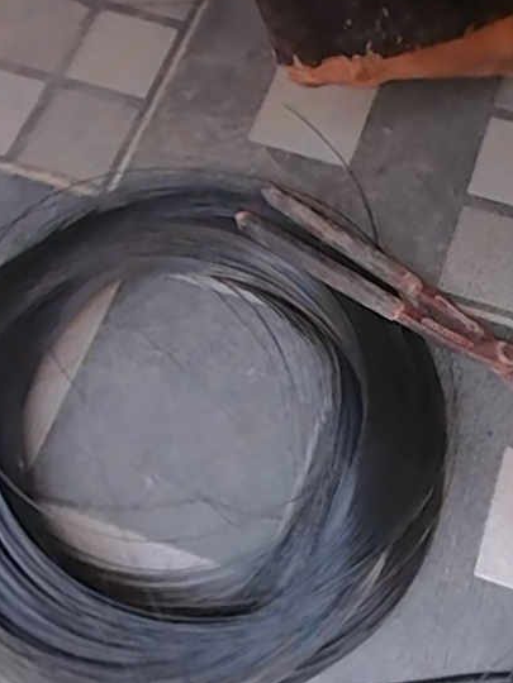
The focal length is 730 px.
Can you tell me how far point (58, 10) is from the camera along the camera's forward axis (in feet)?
2.029

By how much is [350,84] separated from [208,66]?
4.65 inches

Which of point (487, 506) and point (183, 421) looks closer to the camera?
point (487, 506)

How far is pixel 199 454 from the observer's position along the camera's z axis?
19.98 inches

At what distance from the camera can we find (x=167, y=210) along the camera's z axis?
20.51 inches

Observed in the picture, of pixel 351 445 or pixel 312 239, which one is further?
pixel 312 239

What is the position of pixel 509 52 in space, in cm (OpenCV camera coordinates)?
(17.8, -20.5, 48.2)

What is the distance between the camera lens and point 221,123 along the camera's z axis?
57.3 cm

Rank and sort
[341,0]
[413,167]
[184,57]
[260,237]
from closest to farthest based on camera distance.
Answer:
1. [341,0]
2. [260,237]
3. [413,167]
4. [184,57]

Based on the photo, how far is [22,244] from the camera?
54.6 cm

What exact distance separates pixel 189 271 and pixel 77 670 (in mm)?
250

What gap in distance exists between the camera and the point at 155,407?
0.519 metres

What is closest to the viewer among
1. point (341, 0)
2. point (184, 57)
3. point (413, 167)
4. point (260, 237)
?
point (341, 0)

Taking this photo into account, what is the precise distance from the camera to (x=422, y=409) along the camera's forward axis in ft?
1.493

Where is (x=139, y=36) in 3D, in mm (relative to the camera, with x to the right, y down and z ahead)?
(-93, -251, 600)

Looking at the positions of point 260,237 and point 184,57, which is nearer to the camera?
point 260,237

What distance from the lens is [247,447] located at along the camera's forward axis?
0.504m

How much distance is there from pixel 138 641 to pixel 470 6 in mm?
417

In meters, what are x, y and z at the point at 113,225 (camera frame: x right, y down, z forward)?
(-0.095, -0.081, 0.517)

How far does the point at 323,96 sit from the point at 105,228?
0.647 ft

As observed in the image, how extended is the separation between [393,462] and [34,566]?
216 millimetres

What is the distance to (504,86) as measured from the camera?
1.761 ft

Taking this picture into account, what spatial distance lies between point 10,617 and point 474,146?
0.433 m
